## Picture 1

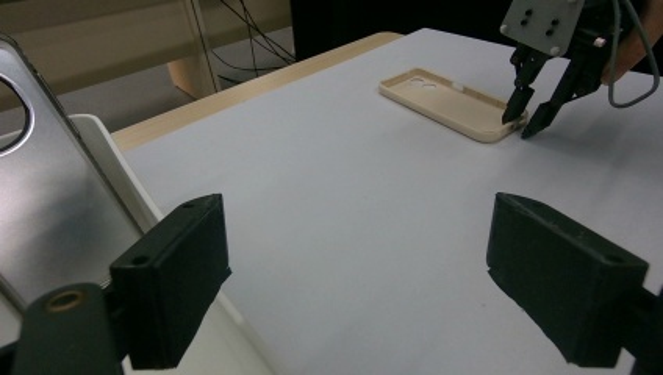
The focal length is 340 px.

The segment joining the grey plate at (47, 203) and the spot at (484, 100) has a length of 425mm.
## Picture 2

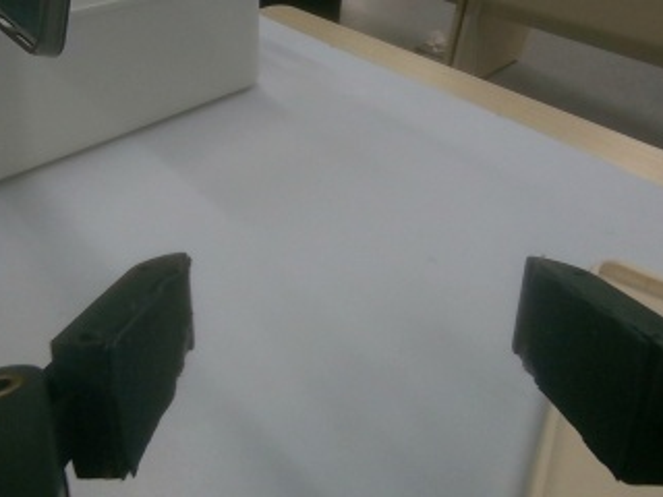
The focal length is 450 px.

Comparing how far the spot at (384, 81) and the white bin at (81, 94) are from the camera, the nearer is the white bin at (81, 94).
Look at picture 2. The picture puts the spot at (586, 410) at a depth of 79mm.
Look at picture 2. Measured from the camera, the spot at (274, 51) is 459mm away.
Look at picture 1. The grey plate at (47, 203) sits 212mm from the camera.
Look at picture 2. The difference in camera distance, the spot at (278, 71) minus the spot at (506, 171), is 94mm.
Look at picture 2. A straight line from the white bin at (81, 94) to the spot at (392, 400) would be 275mm long.
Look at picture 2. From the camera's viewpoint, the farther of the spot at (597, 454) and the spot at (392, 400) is the spot at (392, 400).
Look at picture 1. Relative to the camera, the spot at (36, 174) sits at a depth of 209mm.
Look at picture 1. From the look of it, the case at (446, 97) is 417mm from the camera.
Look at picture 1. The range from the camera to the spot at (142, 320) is 65mm.
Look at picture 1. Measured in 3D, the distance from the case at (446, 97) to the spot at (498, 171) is 146mm.
